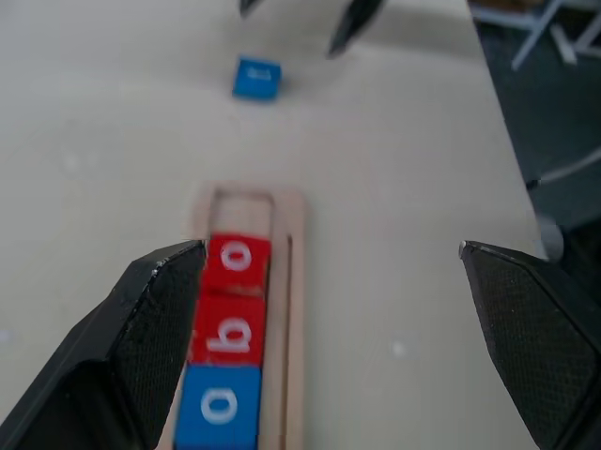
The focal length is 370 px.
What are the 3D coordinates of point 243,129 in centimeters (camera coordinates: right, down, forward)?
(-3.6, -6.1, 23.4)

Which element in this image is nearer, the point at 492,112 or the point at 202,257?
the point at 202,257

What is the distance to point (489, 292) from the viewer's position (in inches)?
3.49

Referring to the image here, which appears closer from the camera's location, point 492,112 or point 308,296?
point 308,296

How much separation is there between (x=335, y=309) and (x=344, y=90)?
164 mm

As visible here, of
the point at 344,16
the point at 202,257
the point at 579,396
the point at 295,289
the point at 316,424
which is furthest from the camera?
the point at 344,16

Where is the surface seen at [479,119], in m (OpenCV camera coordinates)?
(0.136, -0.081, 0.279)

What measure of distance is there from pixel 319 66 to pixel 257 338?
0.208 meters

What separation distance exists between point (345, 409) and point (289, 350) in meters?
0.035

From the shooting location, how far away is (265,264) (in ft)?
0.598

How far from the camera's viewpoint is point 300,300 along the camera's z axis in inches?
7.12

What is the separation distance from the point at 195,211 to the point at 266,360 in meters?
0.087

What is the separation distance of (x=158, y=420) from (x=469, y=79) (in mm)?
327

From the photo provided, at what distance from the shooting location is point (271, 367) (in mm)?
163

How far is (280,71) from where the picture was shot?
0.821ft

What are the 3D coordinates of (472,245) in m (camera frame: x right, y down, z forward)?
(0.045, 0.005, 0.096)

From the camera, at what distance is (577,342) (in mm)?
61

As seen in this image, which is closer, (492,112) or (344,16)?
(344,16)

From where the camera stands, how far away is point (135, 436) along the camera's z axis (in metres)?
0.065

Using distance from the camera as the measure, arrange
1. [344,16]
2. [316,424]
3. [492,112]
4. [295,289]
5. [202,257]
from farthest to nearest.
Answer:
[492,112], [344,16], [295,289], [316,424], [202,257]

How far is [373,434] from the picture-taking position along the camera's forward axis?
15.6 centimetres

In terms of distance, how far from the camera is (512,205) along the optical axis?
0.238 metres

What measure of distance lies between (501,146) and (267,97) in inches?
6.79
